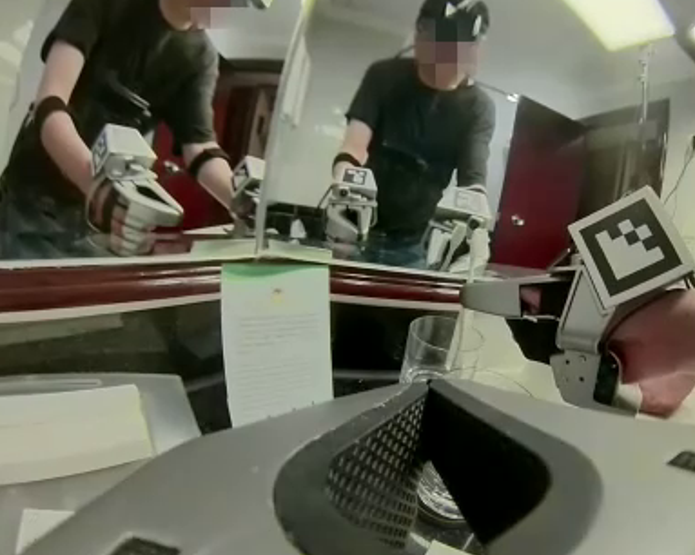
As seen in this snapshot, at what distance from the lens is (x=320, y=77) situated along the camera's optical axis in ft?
4.712

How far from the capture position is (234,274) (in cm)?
22.6

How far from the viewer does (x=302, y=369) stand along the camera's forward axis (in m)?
0.248

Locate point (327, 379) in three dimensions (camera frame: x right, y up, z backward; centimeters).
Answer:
(-2.1, -9.6, -25.9)

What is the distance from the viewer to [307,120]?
1515mm

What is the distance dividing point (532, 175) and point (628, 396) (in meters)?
1.879

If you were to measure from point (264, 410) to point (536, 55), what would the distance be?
7.278 feet

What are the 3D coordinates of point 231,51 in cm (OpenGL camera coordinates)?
(-97.9, 162.9, -167.1)

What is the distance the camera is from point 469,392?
0.092 m

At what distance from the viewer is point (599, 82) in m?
1.085

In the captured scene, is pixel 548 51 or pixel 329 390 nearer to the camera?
pixel 329 390

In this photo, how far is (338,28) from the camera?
4.412ft

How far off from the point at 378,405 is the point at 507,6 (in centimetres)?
187.7

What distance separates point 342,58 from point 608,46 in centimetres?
145.4

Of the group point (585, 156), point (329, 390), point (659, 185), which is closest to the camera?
point (329, 390)

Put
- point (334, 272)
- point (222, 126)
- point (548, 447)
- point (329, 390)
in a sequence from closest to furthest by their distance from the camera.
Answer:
point (548, 447), point (329, 390), point (334, 272), point (222, 126)

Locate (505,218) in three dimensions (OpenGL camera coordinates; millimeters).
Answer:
(1029, 382, -1566)

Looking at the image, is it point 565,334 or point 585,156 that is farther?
point 585,156

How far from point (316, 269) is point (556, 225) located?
2.053 metres

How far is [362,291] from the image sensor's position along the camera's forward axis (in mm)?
301

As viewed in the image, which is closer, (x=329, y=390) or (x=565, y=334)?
(x=565, y=334)

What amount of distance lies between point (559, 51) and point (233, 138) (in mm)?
2438

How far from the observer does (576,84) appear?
1.224 meters
